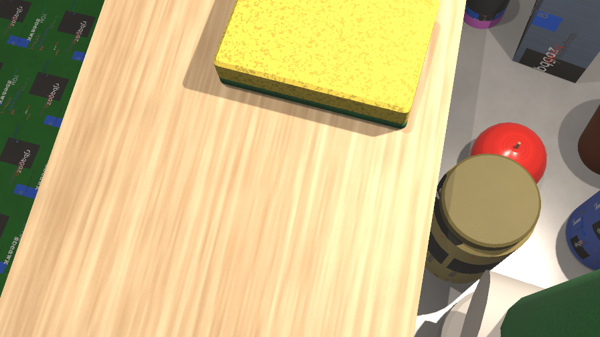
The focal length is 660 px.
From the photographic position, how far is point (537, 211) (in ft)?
1.468

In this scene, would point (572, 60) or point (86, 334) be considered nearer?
point (86, 334)

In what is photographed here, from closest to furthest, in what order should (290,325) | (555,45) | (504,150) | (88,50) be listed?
(290,325)
(88,50)
(504,150)
(555,45)

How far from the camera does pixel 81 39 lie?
1.646 meters

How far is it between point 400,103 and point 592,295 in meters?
0.125

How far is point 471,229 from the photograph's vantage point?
44.6 cm

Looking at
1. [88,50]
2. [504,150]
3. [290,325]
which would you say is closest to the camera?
[290,325]

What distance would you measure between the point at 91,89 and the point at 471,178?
0.259 meters

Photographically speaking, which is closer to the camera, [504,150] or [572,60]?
[504,150]

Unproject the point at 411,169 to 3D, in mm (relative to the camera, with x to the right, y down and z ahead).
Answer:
(58, 1, 342)

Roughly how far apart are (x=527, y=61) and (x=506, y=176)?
22.3cm

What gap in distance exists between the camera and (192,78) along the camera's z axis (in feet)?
1.204

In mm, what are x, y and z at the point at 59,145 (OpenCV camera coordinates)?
(-132, -13, 359)

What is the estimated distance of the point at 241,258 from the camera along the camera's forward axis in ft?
1.091

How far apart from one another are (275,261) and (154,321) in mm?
67

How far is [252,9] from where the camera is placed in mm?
351

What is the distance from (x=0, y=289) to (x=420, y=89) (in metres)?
1.354

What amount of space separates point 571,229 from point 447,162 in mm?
123

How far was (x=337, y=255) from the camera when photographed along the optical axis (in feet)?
1.083

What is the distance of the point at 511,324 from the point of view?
393 mm

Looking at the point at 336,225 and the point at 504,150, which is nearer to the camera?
the point at 336,225

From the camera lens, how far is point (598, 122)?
545 millimetres

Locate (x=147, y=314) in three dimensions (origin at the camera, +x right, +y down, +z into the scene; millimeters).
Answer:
(-76, 73, 326)
